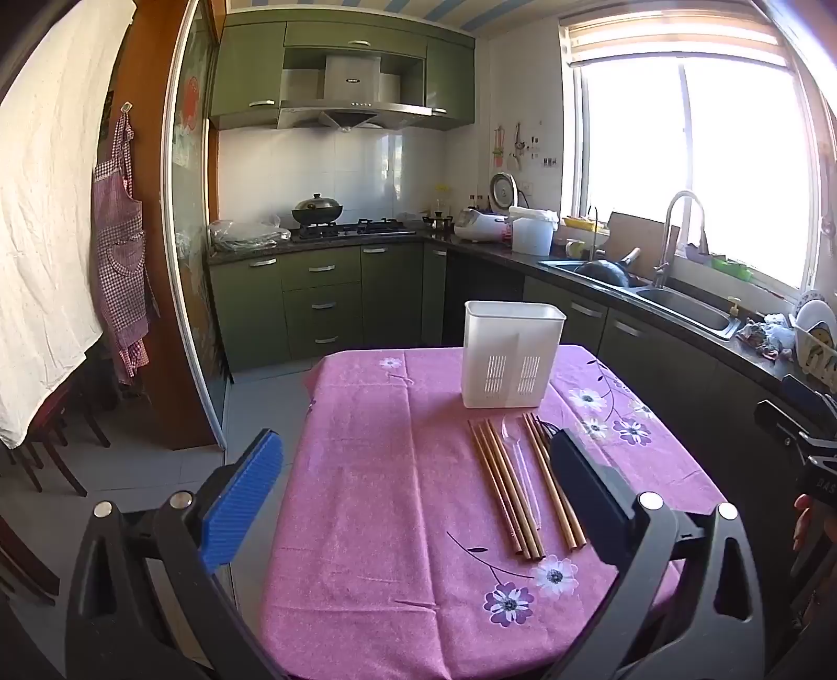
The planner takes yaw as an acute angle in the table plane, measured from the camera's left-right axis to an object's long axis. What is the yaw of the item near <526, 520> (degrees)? 85°
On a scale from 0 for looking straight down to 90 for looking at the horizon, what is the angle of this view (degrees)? 65°
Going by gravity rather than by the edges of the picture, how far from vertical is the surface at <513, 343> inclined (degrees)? 2°
